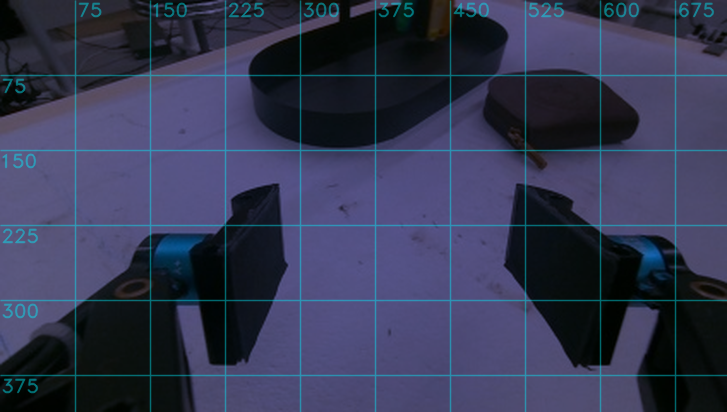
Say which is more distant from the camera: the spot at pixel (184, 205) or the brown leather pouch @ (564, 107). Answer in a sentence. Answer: The brown leather pouch @ (564, 107) is the more distant one.
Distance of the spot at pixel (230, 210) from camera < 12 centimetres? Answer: no
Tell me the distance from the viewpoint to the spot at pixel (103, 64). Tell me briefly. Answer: Close to 174.6 centimetres.
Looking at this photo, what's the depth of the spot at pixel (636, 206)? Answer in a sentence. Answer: The camera is 24.9 centimetres from the spot at pixel (636, 206).
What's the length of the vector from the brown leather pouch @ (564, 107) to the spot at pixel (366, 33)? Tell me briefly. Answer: About 24.0 centimetres apart.
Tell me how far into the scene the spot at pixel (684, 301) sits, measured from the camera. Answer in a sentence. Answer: The spot at pixel (684, 301) sits about 6.3 centimetres away.
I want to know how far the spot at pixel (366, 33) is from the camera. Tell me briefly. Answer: 42.7 centimetres or so.
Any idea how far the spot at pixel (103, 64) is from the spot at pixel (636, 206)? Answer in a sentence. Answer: It's about 216.6 centimetres.
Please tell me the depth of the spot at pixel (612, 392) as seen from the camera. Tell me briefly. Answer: 16.4 centimetres from the camera.
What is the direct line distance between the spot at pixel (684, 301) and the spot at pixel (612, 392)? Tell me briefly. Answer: Approximately 13.2 centimetres.
